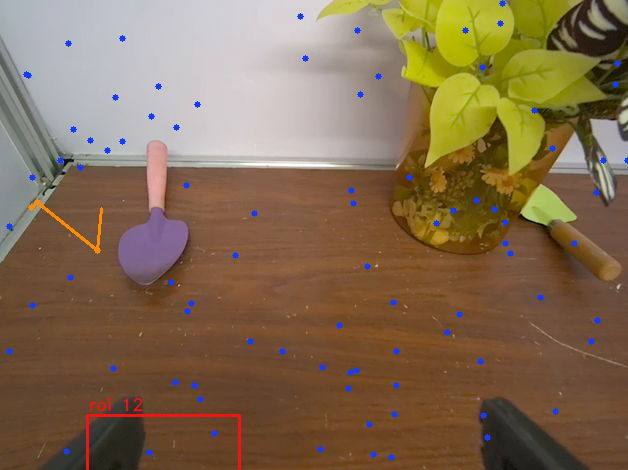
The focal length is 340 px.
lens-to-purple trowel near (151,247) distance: 374 mm
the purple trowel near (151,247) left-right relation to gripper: left
